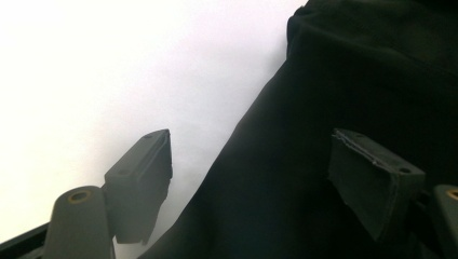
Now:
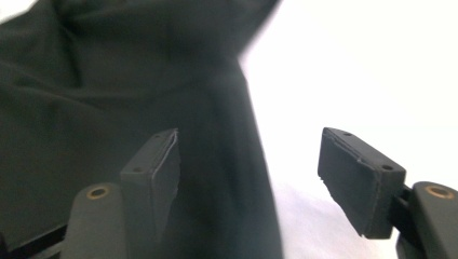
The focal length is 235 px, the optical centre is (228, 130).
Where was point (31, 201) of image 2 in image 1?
out of view
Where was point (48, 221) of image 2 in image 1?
out of view
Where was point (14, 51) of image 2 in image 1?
out of view
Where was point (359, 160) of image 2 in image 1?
on the gripper
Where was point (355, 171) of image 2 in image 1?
on the gripper
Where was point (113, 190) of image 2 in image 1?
on the gripper
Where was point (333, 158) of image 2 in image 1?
on the gripper
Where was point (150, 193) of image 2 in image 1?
on the gripper
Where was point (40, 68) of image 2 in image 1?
out of view
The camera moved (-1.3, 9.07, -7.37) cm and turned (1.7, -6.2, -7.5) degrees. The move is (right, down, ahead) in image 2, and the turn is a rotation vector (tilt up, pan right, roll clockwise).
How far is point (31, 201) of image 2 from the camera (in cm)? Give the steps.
Same point in image 1: out of view, so can't triangulate
Depth by eye ≈ 13.5 cm
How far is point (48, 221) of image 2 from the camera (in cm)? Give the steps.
Same point in image 1: out of view, so can't triangulate
Depth by eye ≈ 12.5 cm
